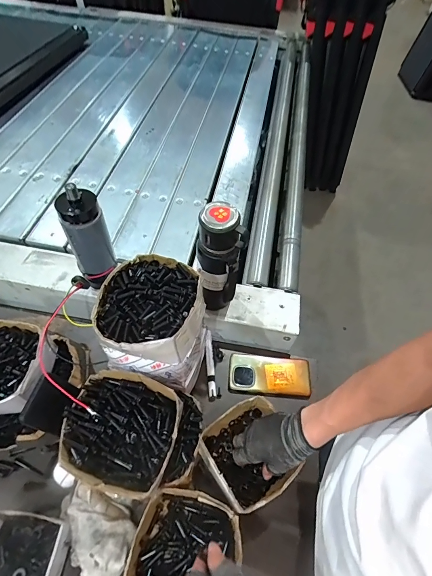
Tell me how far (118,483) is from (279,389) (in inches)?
13.27

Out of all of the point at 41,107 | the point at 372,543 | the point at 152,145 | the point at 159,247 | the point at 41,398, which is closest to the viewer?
the point at 372,543

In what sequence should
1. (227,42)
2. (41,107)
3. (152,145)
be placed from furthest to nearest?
(227,42)
(41,107)
(152,145)

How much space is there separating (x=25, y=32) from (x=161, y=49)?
52.5 cm

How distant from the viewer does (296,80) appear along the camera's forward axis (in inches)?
50.22

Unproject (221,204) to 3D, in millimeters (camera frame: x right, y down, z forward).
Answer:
(8, -132, 513)

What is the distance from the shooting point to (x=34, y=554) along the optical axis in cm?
48.0

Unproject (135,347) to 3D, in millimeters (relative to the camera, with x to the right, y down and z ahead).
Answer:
(-108, 80, 434)

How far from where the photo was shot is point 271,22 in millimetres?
1409

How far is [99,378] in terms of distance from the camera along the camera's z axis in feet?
1.647

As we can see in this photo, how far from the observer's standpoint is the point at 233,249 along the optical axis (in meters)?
0.530

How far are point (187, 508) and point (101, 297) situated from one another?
37.2 centimetres

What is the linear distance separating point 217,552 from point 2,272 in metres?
0.669

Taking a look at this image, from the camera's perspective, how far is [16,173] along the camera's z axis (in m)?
0.889

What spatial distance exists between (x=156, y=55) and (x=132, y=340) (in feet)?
4.468

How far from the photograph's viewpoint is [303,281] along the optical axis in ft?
5.133

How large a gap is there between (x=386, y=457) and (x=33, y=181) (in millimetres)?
986

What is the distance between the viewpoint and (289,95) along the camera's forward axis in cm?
116.3

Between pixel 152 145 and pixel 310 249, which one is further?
pixel 310 249

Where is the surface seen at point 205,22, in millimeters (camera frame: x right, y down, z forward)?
(-51, -1273, 1549)

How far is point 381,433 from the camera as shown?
1.393ft

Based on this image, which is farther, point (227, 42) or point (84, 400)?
point (227, 42)

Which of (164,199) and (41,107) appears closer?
(164,199)
